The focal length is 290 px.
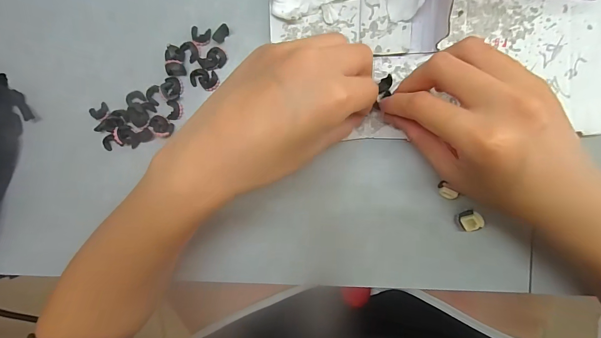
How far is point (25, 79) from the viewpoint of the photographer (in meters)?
0.257

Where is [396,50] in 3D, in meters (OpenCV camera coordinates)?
(0.072, -0.089, 0.214)

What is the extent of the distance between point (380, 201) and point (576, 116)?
0.148 metres

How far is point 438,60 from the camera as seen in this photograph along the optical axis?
0.163 meters

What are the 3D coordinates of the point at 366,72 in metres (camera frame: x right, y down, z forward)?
(0.040, -0.059, 0.174)

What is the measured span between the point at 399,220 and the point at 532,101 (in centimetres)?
12.2

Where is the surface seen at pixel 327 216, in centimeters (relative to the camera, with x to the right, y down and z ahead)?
(2.3, 4.0, 23.9)

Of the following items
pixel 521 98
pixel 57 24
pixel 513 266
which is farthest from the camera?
pixel 57 24

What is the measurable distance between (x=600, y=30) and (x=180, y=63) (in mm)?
310

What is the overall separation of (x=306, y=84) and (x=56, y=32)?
261mm

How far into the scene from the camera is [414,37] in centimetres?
21.3

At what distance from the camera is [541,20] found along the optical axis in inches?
8.05

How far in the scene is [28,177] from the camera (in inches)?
10.49

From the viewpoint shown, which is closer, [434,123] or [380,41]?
[434,123]

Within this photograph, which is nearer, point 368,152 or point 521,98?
point 521,98

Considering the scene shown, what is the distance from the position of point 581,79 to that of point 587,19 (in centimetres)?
4.2

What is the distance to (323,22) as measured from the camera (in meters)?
0.222

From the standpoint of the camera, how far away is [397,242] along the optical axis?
23.5cm

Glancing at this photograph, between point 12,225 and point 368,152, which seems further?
point 12,225

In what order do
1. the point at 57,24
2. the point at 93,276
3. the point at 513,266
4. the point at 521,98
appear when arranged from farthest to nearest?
the point at 57,24 > the point at 513,266 > the point at 93,276 > the point at 521,98

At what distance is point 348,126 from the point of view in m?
0.195

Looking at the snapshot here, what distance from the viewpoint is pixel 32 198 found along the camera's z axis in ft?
0.900

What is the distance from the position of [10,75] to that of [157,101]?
142mm
